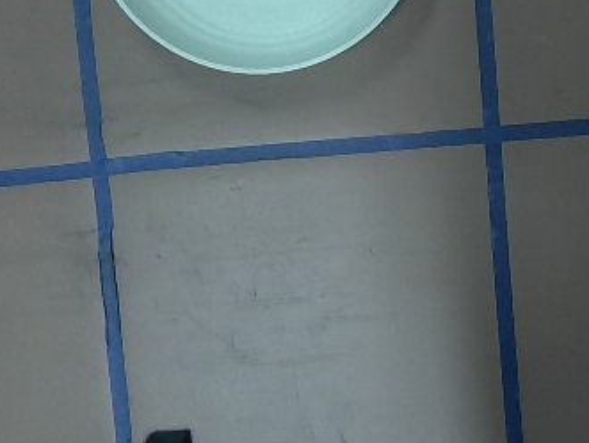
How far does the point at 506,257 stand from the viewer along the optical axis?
0.497 m

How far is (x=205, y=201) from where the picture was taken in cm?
51.6

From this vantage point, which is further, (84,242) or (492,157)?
(84,242)

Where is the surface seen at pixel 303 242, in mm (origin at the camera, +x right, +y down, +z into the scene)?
(6, 13, 512)

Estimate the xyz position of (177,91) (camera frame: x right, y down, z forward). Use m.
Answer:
(-0.072, -0.080, 0.509)

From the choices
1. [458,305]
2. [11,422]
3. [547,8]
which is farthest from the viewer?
[11,422]

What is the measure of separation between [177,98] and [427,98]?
0.504 ft

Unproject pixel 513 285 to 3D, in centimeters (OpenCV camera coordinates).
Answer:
(13.4, 4.0, 49.9)

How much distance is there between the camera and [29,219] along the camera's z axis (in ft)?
1.745

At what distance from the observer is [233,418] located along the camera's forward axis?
1.746ft

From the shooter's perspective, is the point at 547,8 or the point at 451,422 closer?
the point at 547,8

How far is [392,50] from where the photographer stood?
1.605ft

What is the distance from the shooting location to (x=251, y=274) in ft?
1.702

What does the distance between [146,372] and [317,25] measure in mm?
240

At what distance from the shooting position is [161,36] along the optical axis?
47.9cm

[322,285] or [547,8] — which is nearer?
[547,8]

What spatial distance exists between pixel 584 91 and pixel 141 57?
27.1cm

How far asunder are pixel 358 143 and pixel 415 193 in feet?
0.152

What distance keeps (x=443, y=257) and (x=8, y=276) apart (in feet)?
0.890

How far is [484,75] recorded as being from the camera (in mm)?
484

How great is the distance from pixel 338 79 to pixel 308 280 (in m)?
0.125

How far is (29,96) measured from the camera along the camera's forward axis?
1.711ft

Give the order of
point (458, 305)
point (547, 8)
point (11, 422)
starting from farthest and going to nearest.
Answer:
point (11, 422) → point (458, 305) → point (547, 8)
